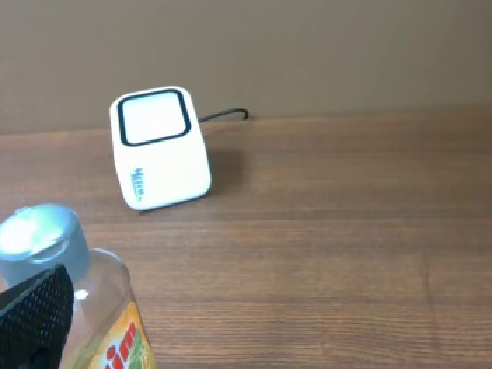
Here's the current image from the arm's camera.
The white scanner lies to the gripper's left.
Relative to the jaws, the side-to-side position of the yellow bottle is 9.4 centimeters left.
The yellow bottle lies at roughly 16.7 centimeters from the camera.
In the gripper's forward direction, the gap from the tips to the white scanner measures 32.5 centimeters.
